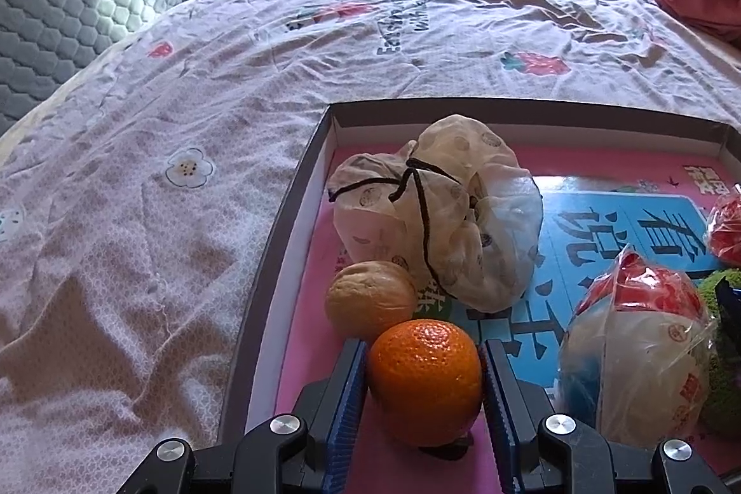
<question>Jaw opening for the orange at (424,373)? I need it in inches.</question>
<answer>1.2 in</answer>
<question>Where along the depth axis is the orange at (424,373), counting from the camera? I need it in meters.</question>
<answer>About 0.095 m from the camera.</answer>
